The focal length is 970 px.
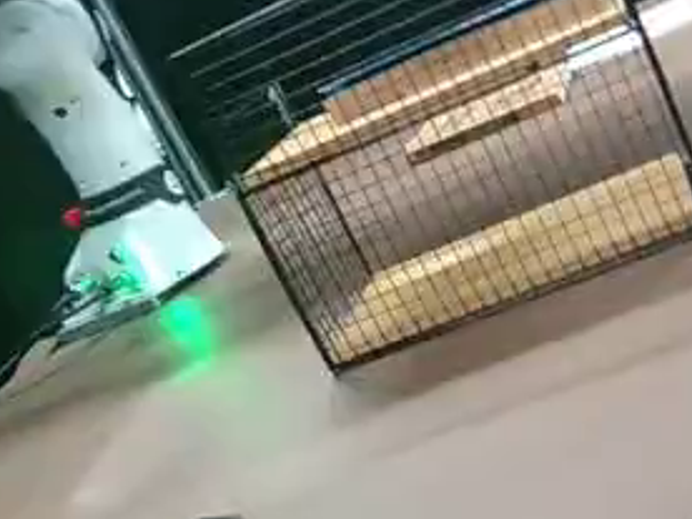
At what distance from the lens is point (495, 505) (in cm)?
45.9

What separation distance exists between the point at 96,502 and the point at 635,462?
433mm

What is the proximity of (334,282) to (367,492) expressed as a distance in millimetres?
289

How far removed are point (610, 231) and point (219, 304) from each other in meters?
0.54

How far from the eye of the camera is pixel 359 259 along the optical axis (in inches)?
34.59

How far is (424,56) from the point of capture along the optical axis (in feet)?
2.17

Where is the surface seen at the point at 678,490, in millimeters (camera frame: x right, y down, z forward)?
(138, 97, 394)

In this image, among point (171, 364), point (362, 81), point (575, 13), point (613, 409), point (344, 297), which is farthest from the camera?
point (171, 364)

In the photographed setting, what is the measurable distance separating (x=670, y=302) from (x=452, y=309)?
0.19m

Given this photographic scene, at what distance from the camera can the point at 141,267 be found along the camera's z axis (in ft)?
4.07

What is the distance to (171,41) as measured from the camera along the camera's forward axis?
6.078 ft

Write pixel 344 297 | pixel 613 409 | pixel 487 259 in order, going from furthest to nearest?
pixel 344 297
pixel 487 259
pixel 613 409

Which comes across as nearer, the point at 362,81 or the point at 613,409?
the point at 613,409

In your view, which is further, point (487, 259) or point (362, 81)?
point (487, 259)

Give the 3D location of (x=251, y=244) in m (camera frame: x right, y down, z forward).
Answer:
(-0.120, -0.022, 1.336)

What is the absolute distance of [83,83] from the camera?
124.0 cm

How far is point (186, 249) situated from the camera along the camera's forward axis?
127.4cm

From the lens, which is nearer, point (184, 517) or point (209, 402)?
point (184, 517)

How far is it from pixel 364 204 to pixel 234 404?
239 mm

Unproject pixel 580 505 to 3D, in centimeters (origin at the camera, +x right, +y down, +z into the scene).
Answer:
(10.3, 10.8, 42.2)

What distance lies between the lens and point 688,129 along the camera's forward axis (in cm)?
85.9

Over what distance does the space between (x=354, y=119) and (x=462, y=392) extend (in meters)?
0.21

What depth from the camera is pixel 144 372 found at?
988mm
